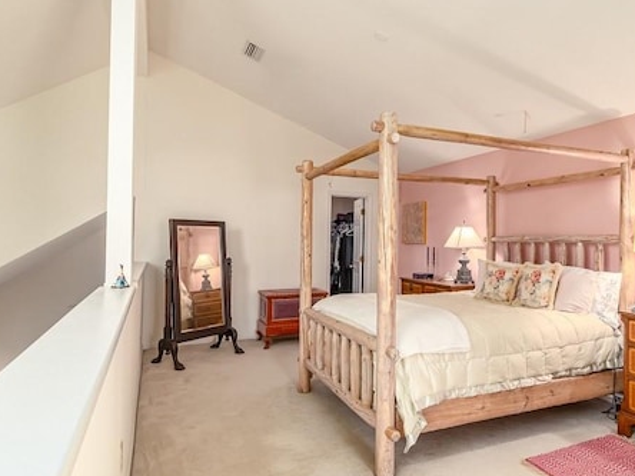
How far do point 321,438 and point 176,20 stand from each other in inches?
157

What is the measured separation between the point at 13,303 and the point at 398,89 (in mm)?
4676

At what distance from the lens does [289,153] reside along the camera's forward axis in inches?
240

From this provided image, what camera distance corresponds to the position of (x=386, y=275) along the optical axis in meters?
2.55

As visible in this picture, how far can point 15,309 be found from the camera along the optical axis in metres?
5.22

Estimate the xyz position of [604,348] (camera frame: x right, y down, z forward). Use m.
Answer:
(2.07, 0.79, 3.06)

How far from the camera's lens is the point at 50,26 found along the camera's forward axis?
11.9 ft

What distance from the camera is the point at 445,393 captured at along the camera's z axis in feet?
8.43

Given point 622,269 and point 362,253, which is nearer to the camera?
point 622,269

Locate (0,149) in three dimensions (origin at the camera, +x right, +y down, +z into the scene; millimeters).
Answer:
(-3056, -860, 4708)

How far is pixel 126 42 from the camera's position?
2753 mm

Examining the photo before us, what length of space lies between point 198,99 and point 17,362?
16.6 ft

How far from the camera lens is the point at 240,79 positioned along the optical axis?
17.6 ft

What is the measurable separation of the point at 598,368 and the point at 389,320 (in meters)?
1.77

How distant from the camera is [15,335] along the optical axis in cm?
520

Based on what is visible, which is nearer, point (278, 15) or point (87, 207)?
point (278, 15)

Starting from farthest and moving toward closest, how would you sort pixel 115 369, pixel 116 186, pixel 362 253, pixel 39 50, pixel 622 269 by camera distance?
pixel 362 253
pixel 39 50
pixel 622 269
pixel 116 186
pixel 115 369

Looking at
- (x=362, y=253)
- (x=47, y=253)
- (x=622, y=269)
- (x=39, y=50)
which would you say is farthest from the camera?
(x=362, y=253)

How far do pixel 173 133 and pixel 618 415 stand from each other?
5.23 metres

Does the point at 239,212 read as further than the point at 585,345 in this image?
Yes

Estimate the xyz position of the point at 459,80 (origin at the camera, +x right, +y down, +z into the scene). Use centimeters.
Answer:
(120, -132, 370)

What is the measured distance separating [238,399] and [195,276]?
6.00 feet

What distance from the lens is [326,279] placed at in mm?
6336
